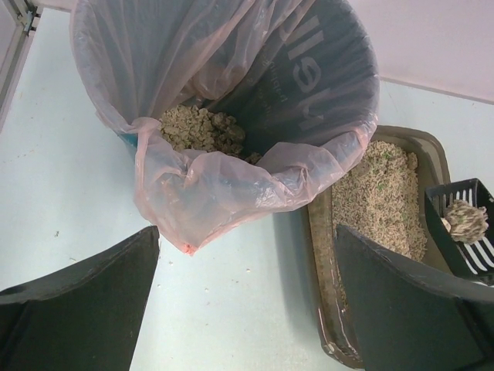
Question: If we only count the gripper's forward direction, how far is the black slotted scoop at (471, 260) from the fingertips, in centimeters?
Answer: 6.5

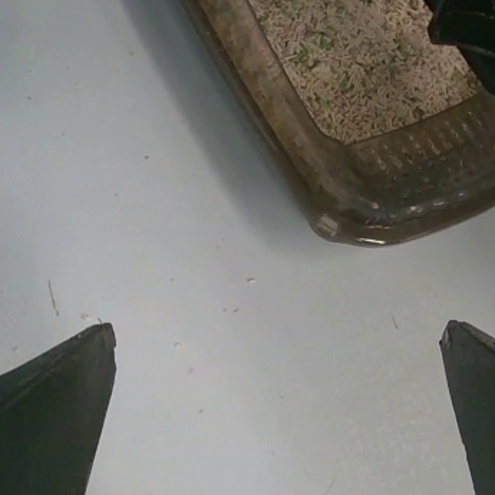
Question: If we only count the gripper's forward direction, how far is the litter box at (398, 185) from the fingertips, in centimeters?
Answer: 18.0

